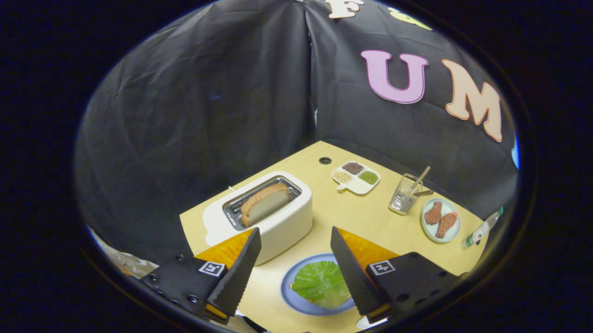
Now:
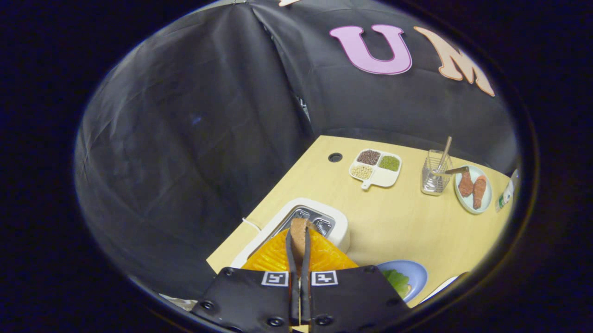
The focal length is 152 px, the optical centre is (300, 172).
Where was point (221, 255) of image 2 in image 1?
[191, 214]
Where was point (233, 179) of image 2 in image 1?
[232, 154]
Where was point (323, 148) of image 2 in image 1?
[318, 151]
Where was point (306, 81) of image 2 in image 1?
[326, 90]
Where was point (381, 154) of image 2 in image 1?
[365, 169]
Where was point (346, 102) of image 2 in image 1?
[353, 117]
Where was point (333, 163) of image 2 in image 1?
[321, 165]
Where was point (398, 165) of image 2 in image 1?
[375, 180]
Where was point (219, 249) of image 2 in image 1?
[192, 209]
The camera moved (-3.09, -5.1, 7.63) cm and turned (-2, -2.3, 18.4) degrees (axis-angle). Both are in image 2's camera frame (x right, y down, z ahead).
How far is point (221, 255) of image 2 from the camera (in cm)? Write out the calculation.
In image 1: (191, 214)
Lens distortion: too large to triangulate
Estimated depth ≈ 37.5 cm
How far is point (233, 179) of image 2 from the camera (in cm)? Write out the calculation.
In image 1: (232, 154)
Lens distortion: too large to triangulate
Estimated depth ≈ 60.3 cm
